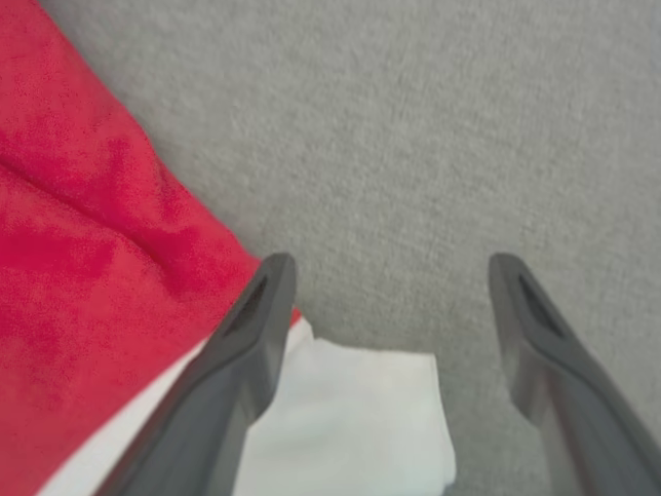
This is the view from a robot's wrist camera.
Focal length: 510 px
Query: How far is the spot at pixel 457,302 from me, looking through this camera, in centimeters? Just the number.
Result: 16.4
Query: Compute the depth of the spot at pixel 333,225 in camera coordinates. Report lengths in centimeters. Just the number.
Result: 16.3
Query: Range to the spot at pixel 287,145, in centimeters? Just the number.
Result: 16.6
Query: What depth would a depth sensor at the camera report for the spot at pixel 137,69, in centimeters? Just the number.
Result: 16.3
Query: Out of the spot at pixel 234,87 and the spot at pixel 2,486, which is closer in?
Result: spot at pixel 2,486
